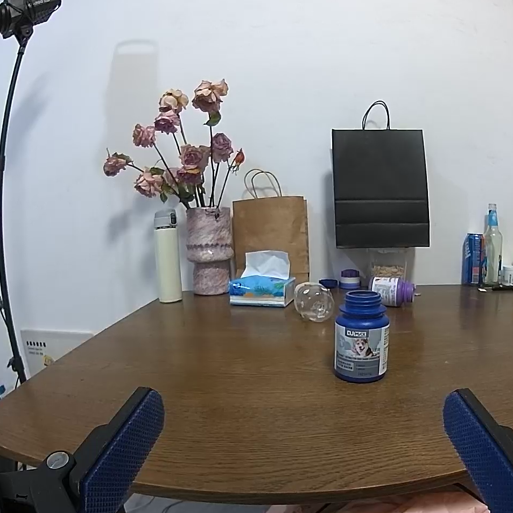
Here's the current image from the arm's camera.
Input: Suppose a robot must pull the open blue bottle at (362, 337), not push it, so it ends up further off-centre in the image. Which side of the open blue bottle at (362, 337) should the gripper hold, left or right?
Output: right
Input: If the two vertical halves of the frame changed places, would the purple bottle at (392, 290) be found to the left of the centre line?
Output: yes
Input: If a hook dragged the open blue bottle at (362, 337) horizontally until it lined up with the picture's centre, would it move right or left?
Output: left
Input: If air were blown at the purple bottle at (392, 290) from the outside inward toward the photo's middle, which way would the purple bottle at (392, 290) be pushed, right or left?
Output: left
